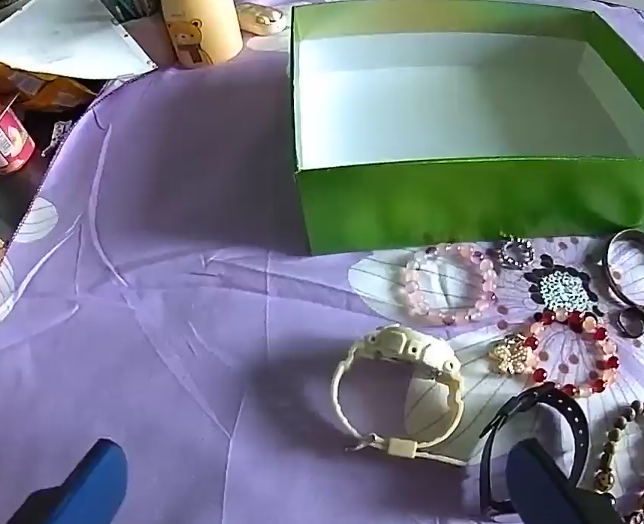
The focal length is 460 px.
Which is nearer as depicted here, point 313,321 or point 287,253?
point 313,321

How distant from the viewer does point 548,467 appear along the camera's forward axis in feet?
0.29

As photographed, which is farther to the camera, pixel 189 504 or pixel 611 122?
pixel 611 122

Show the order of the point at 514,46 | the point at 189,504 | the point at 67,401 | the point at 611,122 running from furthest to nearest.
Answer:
the point at 514,46 > the point at 611,122 > the point at 67,401 > the point at 189,504

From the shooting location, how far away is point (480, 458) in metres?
0.21

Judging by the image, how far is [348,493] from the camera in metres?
0.20

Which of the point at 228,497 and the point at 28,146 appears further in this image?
the point at 28,146

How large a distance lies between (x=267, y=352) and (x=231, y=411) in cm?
3.8

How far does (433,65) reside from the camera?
0.39 meters

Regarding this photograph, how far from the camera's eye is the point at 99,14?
393mm

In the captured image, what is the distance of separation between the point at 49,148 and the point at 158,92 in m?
0.12

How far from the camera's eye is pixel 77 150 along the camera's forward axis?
376 mm

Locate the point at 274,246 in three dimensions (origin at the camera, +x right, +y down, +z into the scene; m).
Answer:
(-0.030, -0.010, 0.290)

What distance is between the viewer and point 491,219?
26.1 centimetres

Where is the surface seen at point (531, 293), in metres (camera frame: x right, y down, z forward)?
(0.125, 0.017, 0.255)

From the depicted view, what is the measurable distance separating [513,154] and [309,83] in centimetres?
18.3

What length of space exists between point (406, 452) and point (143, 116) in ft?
1.18

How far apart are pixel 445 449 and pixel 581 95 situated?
0.34m

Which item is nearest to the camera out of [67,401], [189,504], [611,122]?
[189,504]

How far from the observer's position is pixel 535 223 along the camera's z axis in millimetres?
264

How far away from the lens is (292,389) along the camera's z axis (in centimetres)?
23.7

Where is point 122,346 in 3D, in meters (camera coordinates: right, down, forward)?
(-0.121, 0.049, 0.260)

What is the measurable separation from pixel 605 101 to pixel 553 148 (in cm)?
10.1
